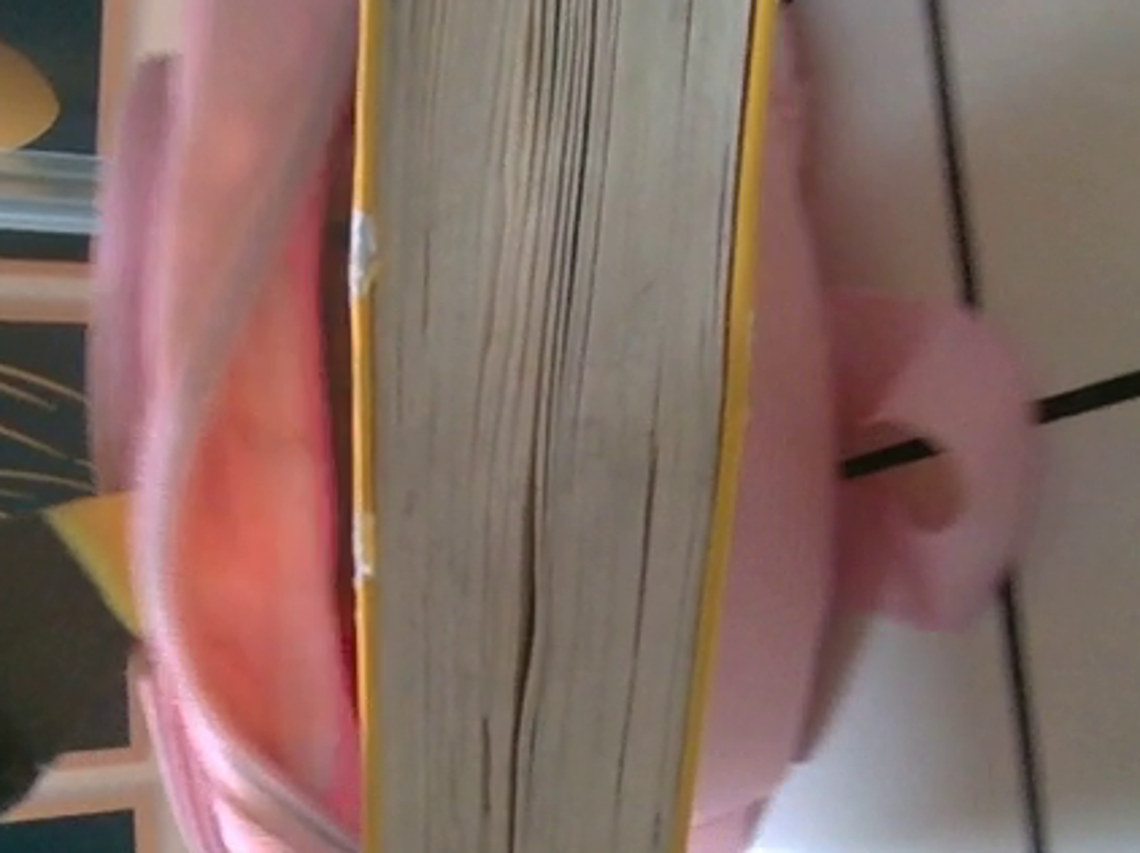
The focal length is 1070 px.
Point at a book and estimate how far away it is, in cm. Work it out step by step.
Position in the image: (563, 68)
Edge pixels: (358, 558), (717, 572)
Size in the image = √((717 − 358)² + (572 − 558)²) = 359 px
Real size ≈ 1.9 cm
Depth = focal length × real size ÷ size in the image = 1070 × 1.9 ÷ 359 = 5.7 cm
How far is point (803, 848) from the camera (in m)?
0.227
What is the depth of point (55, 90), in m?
0.669
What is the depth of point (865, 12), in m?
0.199
